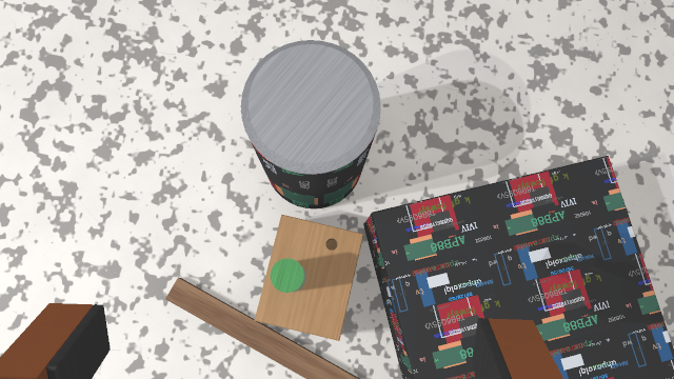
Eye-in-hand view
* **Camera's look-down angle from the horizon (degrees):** 80
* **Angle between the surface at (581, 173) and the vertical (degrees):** 90
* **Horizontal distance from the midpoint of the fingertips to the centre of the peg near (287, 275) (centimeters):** 2
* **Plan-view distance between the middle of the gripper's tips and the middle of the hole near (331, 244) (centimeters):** 4
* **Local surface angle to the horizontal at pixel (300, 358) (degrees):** 0
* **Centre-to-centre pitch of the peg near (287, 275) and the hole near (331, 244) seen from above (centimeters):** 3
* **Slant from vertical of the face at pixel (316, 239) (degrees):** 90
